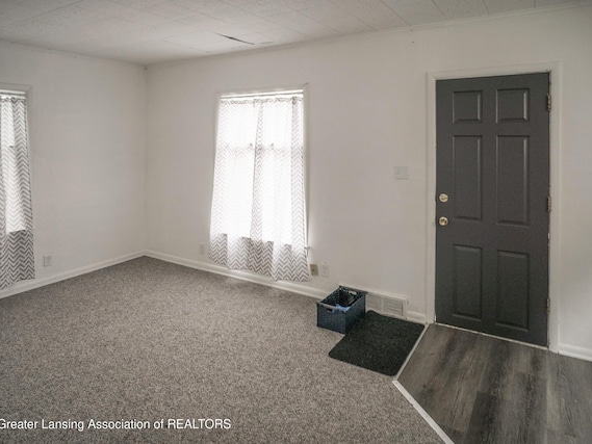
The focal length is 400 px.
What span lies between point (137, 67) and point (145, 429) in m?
4.36

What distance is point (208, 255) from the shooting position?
4754 millimetres

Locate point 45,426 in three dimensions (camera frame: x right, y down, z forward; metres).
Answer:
(-1.31, 1.07, 2.09)

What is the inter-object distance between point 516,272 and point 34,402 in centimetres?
327

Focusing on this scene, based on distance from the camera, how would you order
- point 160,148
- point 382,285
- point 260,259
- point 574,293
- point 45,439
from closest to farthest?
1. point 45,439
2. point 574,293
3. point 382,285
4. point 260,259
5. point 160,148

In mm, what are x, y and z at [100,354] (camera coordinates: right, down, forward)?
(-1377, 931, 2818)

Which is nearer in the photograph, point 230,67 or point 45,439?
point 45,439

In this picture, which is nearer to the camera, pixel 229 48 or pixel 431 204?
pixel 431 204

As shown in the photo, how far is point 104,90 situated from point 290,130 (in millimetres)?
2367

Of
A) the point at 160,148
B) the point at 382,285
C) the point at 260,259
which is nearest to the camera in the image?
the point at 382,285

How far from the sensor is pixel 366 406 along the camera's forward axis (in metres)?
2.28

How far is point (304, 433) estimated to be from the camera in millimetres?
2053

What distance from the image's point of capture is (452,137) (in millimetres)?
3140

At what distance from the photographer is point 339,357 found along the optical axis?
281cm

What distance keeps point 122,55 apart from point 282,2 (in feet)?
8.31

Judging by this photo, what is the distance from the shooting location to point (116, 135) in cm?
484

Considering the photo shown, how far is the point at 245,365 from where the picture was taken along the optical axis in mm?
2693

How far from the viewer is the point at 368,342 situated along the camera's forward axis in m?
3.02

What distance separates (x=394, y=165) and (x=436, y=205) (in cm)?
48

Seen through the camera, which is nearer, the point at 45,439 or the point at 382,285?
the point at 45,439

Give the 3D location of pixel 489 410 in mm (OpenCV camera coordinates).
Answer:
(1088, 1058, 2240)

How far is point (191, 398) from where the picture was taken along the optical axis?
233 cm

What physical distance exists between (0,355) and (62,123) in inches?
98.6
